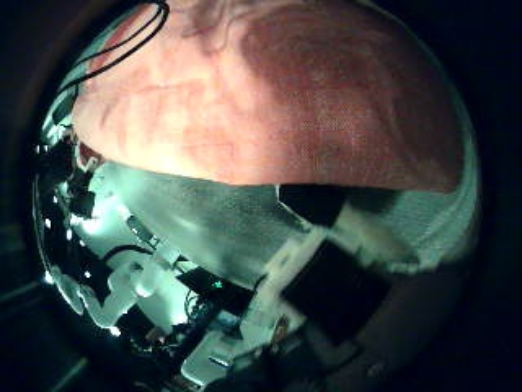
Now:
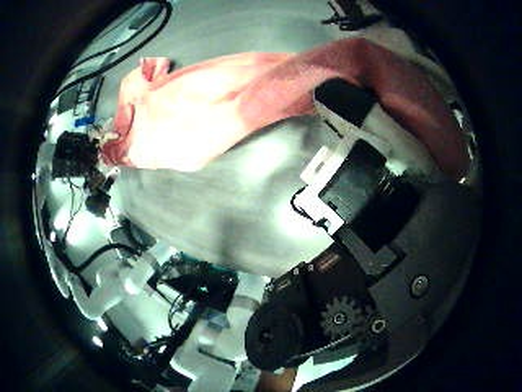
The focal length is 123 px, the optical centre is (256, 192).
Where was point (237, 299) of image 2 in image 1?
[249, 313]
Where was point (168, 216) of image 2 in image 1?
[162, 228]
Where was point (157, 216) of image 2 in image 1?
[152, 223]
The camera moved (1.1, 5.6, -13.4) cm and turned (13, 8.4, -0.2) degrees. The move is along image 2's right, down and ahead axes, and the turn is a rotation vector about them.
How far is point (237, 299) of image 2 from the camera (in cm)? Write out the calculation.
In image 1: (249, 313)
Lens distortion: too large to triangulate
Depth ≈ 29.9 cm
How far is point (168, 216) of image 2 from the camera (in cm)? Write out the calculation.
In image 1: (162, 228)
Lens distortion: too large to triangulate
Depth ≈ 30.3 cm
